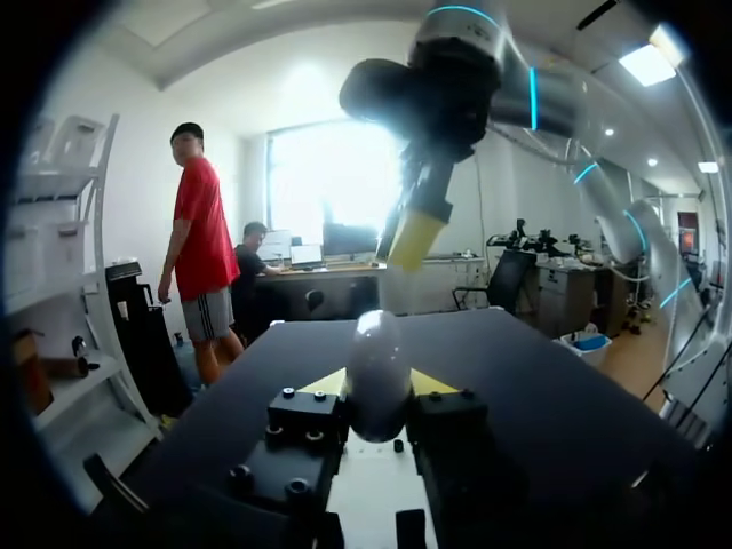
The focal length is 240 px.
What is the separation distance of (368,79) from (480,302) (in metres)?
2.48

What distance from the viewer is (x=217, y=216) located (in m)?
0.93

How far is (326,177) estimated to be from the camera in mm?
2705

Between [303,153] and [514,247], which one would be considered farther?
[303,153]

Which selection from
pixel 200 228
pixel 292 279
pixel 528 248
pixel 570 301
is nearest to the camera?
pixel 200 228

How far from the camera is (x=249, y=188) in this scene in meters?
2.75

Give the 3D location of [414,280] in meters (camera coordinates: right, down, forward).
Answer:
(0.394, 0.010, 2.496)

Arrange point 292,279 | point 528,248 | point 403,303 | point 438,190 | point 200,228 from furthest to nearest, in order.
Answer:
point 403,303 > point 292,279 > point 528,248 > point 200,228 > point 438,190

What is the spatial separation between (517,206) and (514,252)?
1.70 metres

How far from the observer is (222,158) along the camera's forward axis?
84.71 inches

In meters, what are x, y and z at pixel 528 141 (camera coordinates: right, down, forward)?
(1.995, -1.817, 2.300)

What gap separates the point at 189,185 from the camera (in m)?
0.74

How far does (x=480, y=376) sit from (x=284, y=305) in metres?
2.12

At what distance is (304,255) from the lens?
244.7cm

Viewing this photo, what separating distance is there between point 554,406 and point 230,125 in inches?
135.26

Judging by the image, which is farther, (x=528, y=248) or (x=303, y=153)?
(x=303, y=153)

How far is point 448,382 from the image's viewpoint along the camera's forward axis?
1.108ft

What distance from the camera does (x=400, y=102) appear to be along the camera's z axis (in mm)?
134

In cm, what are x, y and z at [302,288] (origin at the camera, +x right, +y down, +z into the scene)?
(-69.1, 8.4, 217.0)

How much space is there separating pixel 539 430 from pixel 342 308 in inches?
84.37

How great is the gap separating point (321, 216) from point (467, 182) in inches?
72.47

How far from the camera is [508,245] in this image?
1971 mm

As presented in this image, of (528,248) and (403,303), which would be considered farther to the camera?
(403,303)
